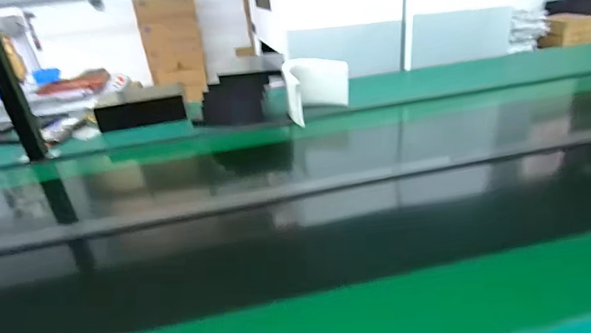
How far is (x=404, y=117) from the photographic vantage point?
1.57 m

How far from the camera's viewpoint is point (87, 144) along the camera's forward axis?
1146 mm

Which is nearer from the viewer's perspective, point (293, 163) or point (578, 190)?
point (293, 163)

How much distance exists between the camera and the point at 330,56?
1.46 meters

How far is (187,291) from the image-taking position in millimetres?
1097

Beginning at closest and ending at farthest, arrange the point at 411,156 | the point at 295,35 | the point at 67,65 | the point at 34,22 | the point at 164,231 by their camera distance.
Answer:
the point at 164,231
the point at 295,35
the point at 411,156
the point at 34,22
the point at 67,65

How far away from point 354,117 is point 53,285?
1.03 meters

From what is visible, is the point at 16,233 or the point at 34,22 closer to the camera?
the point at 16,233

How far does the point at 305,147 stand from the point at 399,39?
641 millimetres

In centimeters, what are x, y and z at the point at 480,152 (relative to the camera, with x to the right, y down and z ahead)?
(81.0, -5.9, 163.1)

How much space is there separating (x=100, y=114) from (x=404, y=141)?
1.17m

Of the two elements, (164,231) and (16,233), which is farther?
(16,233)

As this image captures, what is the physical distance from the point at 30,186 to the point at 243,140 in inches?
38.42

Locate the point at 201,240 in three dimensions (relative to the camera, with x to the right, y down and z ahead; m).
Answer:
(-0.284, 0.222, 1.123)

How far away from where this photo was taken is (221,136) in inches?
46.23

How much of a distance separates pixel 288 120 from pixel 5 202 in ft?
4.07

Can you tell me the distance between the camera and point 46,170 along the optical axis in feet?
3.53

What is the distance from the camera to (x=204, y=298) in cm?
111.6

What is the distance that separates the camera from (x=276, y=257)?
1175 mm

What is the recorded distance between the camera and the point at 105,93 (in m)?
1.73

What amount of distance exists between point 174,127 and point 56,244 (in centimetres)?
47.7

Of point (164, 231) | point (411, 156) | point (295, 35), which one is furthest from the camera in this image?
point (411, 156)

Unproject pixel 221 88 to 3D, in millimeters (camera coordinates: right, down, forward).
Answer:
(-222, -233, 1114)
